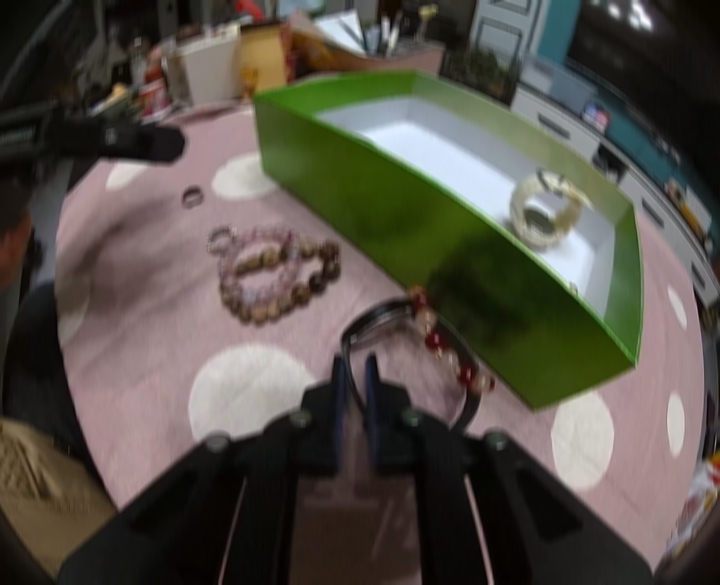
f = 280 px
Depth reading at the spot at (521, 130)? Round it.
20 centimeters
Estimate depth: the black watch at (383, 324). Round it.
13 centimeters
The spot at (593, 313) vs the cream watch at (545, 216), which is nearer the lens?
The spot at (593, 313)
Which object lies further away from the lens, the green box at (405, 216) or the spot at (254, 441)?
The green box at (405, 216)
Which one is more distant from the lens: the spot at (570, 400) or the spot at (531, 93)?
The spot at (531, 93)
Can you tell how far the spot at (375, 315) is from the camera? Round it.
12 centimeters
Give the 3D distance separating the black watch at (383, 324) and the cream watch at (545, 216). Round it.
18 centimeters
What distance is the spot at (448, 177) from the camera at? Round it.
23 centimeters
